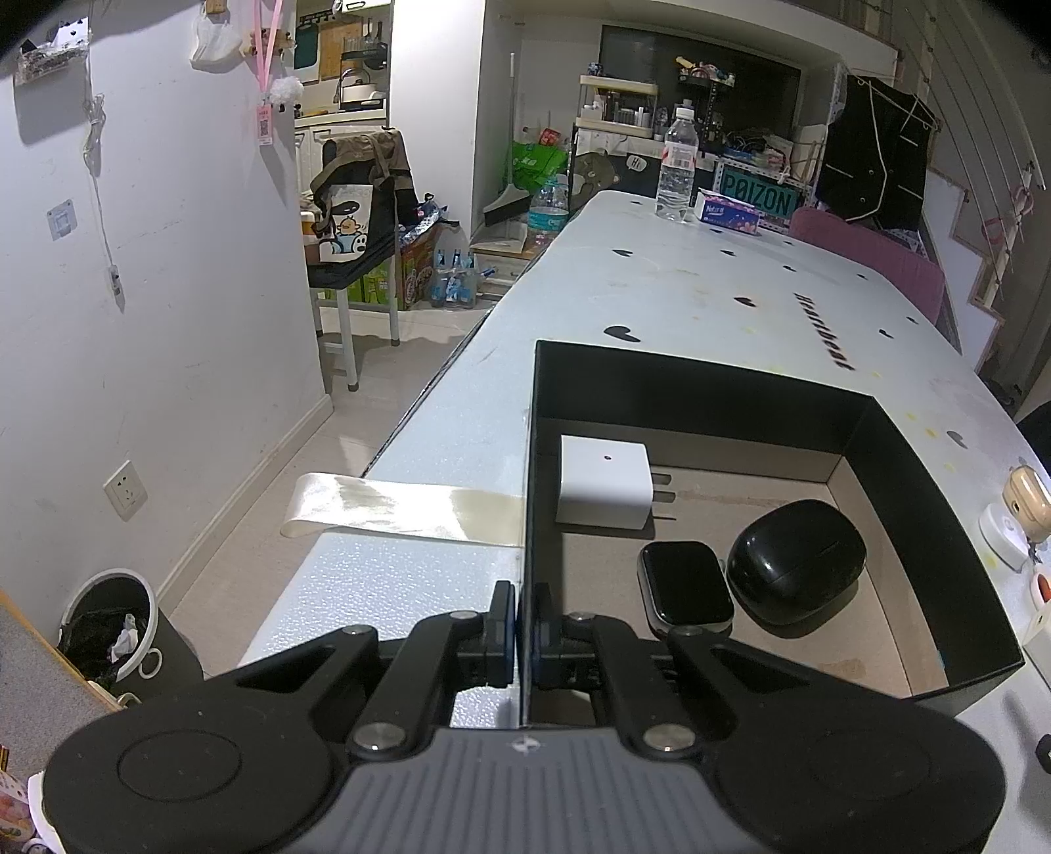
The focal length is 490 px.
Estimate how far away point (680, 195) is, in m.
0.744
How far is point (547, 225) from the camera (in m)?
1.976
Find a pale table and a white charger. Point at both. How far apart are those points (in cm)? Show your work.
Pale table: at (690, 290), depth ≈ 49.5 cm
White charger: at (602, 483), depth ≈ 21.0 cm
Gap in the image plane ≈ 26.1 cm
Depth gap = 49.5 - 21.0 = 28.5 cm
Total distance = sqrt(gap in the image plane^2 + depth gap^2) = sqrt(26.1^2 + 28.5^2) = 38.6 cm
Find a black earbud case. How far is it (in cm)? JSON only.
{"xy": [795, 559], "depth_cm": 18.2}
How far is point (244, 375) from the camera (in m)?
1.022
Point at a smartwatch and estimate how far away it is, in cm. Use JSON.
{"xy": [687, 582], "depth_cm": 19.1}
